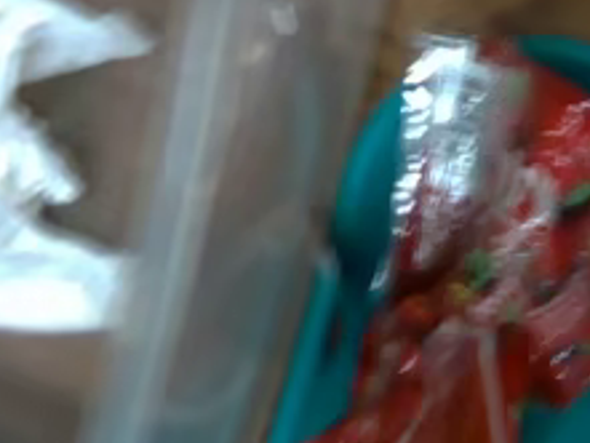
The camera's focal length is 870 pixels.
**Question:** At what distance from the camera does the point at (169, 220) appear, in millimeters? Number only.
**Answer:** 152

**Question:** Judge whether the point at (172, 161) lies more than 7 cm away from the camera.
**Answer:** yes

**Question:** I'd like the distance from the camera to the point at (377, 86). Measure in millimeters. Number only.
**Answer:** 235

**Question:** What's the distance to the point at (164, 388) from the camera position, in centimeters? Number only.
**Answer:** 17.0

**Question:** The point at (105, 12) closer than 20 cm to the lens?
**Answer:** no

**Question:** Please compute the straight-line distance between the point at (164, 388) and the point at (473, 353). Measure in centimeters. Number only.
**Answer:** 5.9

